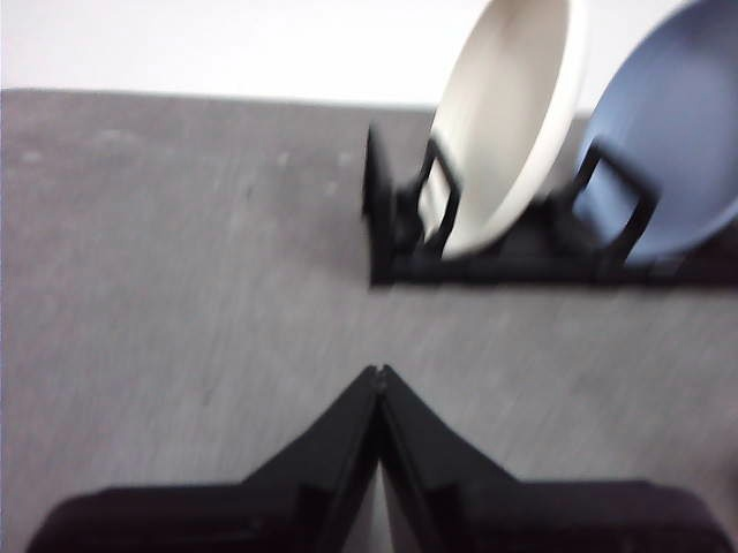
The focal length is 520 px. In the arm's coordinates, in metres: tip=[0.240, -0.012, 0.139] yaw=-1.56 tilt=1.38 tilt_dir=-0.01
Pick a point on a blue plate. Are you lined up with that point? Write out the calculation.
Blue plate: at (675, 161)
Spot straight below the gripper: below the image
Offset right in the image ≈ 0.239 m
Offset up in the image ≈ 0.311 m
Image right, in the arm's axes = (cos(yaw), sin(yaw)) = (cos(-1.56), sin(-1.56)) = (0.011, -1.000)
Image up, in the arm's axes = (-sin(yaw), cos(yaw)) = (1.000, 0.011)
Move = offset right × image right + offset up × image up = 0.239 × (0.011, -1.000) + 0.311 × (1.000, 0.011) = (0.314, -0.236) m
New position = tip + move = (0.240, -0.012) + (0.314, -0.236) = (0.554, -0.248) m
Length of the move = √(0.314² + (-0.236)²) = 0.393 m
Lined up (within 0.02 m)? 0.393 ≥ 0.02, so no
